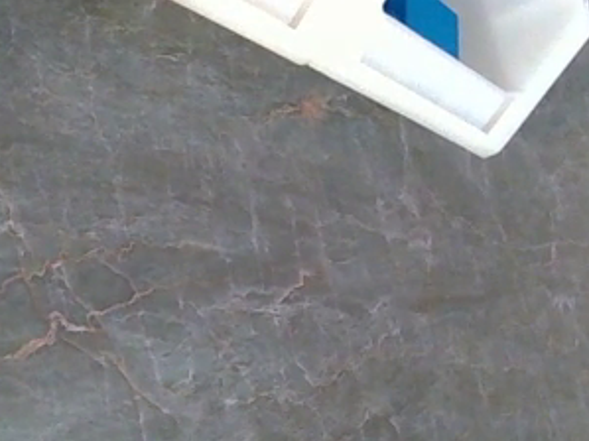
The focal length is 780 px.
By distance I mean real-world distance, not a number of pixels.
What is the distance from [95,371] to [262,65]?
0.143 metres

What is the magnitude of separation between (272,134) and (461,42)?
0.427 feet

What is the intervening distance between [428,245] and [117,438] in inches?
7.39

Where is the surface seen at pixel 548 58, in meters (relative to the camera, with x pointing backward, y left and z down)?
(-0.347, -0.107, -0.069)

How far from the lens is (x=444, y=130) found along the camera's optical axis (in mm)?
340

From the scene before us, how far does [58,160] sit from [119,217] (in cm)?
2.6

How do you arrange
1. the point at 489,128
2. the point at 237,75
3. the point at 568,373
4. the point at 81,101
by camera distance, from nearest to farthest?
1. the point at 81,101
2. the point at 237,75
3. the point at 489,128
4. the point at 568,373

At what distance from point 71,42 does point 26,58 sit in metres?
0.019

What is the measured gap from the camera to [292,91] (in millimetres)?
314

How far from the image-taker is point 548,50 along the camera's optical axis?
34.7 cm

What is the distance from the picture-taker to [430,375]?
0.333 m

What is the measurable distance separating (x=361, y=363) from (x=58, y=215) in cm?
13.7

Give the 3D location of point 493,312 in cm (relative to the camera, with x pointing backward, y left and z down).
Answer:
(-38.4, -9.5, 4.5)

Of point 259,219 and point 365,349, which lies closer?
point 259,219

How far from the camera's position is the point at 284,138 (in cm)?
30.3

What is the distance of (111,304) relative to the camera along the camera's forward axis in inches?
8.84

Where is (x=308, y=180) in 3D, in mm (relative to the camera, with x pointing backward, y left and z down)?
(-306, -5, -15)

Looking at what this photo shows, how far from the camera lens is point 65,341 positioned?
0.689 ft

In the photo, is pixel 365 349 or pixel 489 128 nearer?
pixel 365 349

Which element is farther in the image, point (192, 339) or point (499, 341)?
point (499, 341)

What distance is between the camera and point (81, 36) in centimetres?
24.3

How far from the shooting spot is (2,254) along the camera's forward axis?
0.203m

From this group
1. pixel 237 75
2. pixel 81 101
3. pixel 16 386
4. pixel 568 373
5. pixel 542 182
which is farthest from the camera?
pixel 542 182
